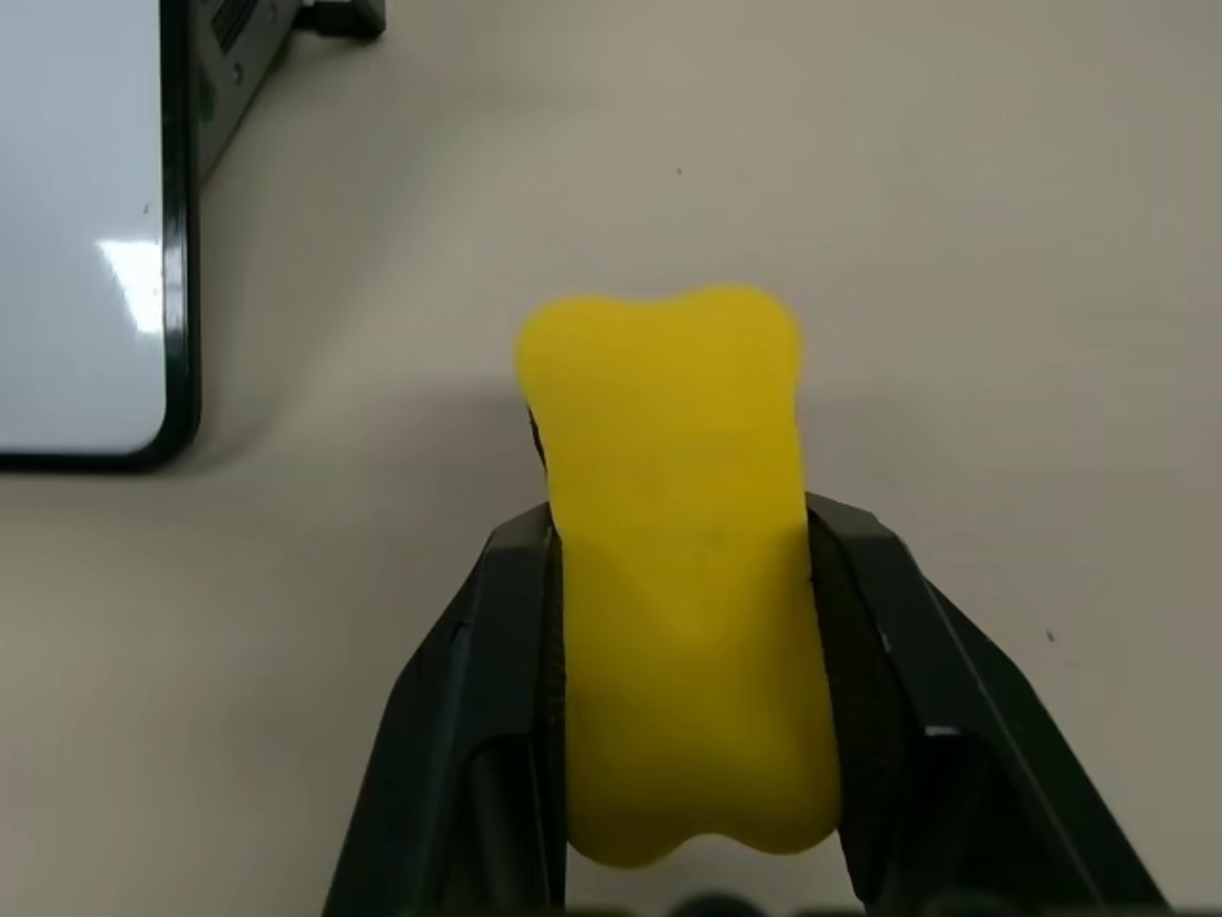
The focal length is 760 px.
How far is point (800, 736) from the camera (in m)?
0.077
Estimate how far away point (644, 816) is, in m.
0.076
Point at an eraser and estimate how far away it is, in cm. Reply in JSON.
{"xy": [676, 575], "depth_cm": 8.4}
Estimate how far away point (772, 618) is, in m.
0.082
